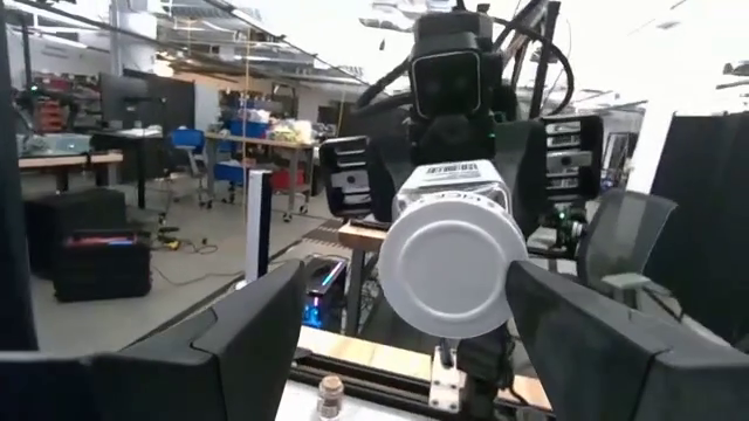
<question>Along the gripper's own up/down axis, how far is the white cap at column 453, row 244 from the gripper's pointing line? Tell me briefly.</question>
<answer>Jog 11 millimetres up.</answer>
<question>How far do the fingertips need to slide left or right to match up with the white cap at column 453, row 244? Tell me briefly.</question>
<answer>Roughly 11 millimetres right.</answer>
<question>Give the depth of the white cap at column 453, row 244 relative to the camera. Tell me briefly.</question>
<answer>It's about 106 millimetres away.</answer>
